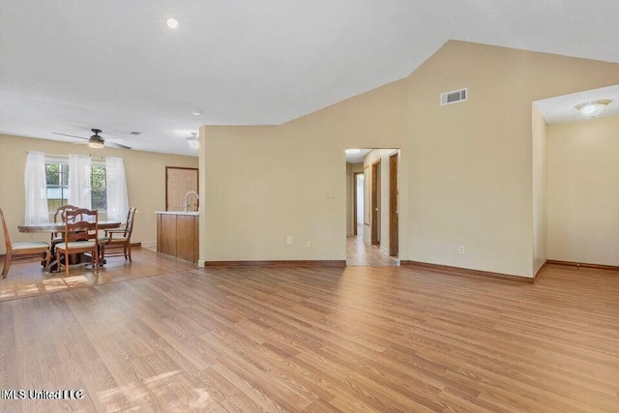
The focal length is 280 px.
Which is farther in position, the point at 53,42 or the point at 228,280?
the point at 228,280

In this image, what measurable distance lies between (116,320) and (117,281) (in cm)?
159

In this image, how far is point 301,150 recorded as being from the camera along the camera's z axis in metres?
5.05

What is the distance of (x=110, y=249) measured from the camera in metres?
7.00

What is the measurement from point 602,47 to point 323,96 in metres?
3.16

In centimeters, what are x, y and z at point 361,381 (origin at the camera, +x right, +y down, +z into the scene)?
(32, 110, 178)

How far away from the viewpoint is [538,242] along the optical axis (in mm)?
4242

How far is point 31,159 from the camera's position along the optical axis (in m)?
5.98

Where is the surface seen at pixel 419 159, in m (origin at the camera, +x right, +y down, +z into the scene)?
(1.87, -0.81, 4.81)

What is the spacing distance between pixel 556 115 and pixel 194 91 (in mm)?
5378

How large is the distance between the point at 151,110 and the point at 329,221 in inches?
132

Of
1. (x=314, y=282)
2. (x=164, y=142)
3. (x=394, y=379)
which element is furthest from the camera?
(x=164, y=142)

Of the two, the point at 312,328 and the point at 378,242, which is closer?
the point at 312,328

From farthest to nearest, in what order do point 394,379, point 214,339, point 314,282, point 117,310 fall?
point 314,282
point 117,310
point 214,339
point 394,379

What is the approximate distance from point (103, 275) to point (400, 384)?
459 cm

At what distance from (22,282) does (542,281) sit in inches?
282

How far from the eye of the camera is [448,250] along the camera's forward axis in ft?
14.8

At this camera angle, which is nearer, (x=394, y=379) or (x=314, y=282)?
(x=394, y=379)

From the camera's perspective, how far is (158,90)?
3.61 m

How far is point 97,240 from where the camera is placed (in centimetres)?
462

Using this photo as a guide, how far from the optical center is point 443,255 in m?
4.57

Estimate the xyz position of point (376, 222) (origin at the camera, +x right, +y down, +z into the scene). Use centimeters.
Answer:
(174, 43, 733)

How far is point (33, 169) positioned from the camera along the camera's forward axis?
600cm
